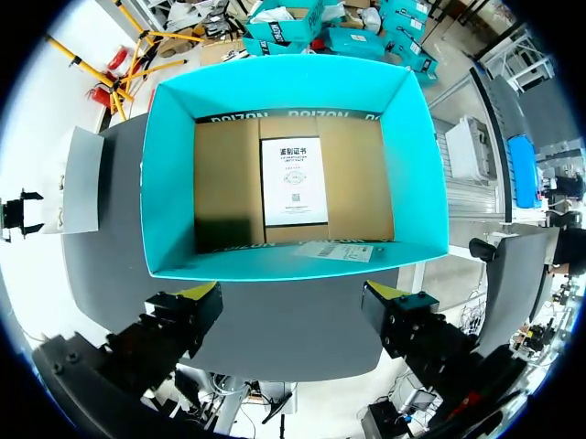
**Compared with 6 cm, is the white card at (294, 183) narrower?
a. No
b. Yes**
a

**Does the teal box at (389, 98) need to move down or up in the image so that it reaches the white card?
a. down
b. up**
a

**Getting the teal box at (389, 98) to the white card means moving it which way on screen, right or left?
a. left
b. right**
a

